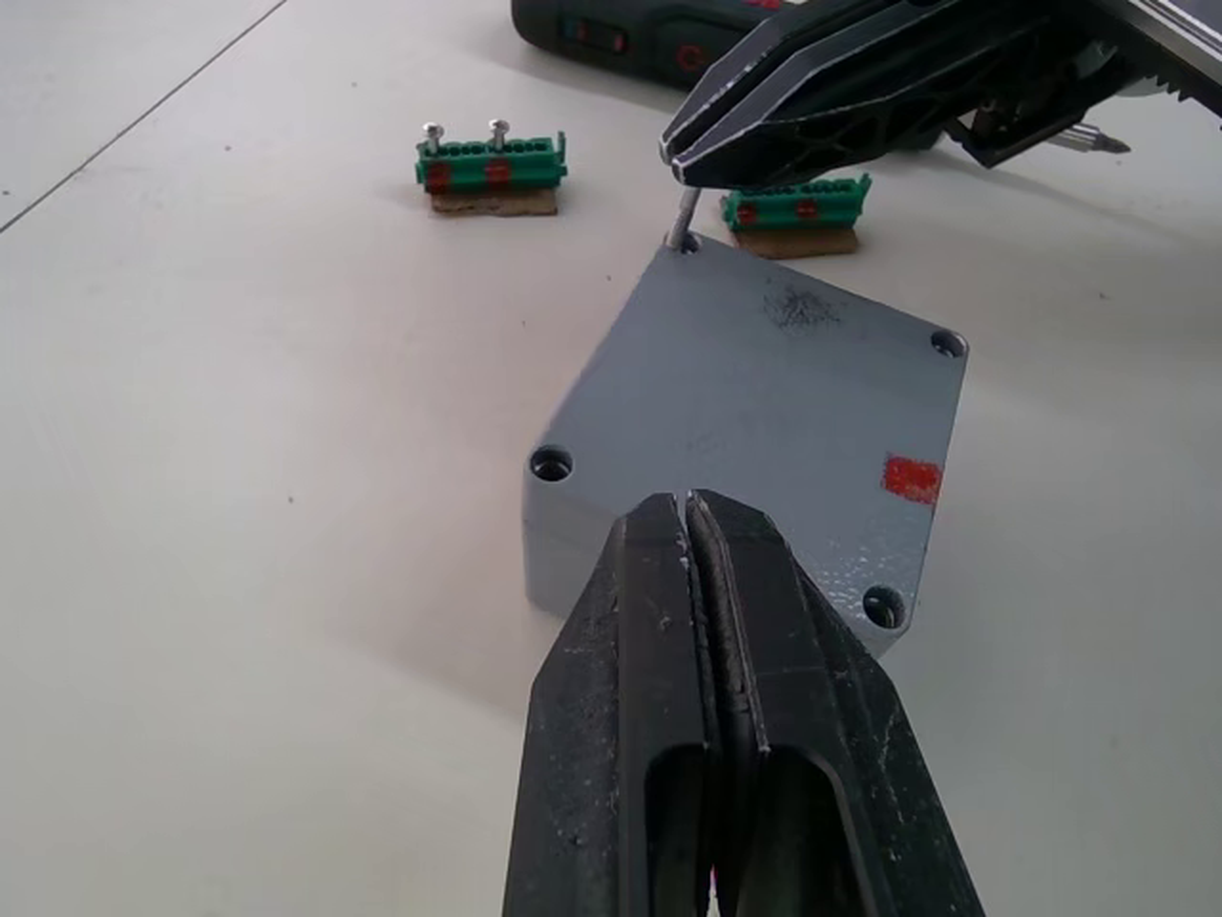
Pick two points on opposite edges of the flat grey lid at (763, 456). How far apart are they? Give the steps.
True size: about 7.4 cm
Endpoints: (556, 410), (938, 495)
Size in the image = sqrt((938 - 556)^2 + (495 - 410)^2) = 391 px
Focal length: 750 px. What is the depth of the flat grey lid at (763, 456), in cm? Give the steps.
Depth = focal length * true size / size in the image = 750 * 7.4 / 391 = 14.2 cm
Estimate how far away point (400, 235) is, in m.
0.24
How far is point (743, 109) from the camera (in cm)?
14.1
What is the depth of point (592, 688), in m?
0.06
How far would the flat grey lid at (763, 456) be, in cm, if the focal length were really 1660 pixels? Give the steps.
Depth = focal length * true size / size in the image = 1660 * 7.4 / 391 = 31.4 cm
